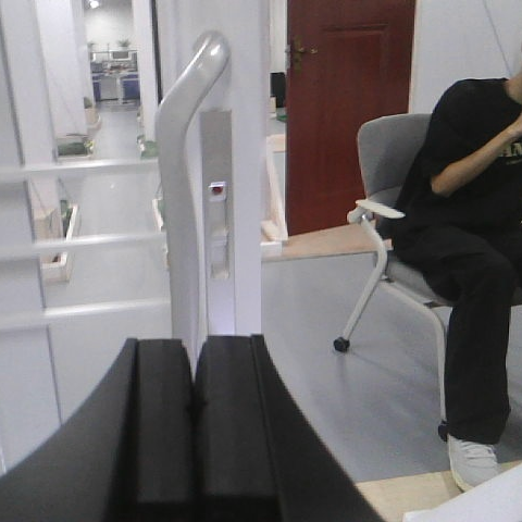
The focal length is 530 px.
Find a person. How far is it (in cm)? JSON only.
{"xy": [483, 207], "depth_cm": 157.4}
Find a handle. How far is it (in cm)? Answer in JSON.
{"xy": [181, 184], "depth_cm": 40.3}
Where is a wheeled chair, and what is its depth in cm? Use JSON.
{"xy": [380, 218], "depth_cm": 171.2}
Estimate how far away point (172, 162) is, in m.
0.396
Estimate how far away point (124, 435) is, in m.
0.083
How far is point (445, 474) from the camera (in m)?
1.374
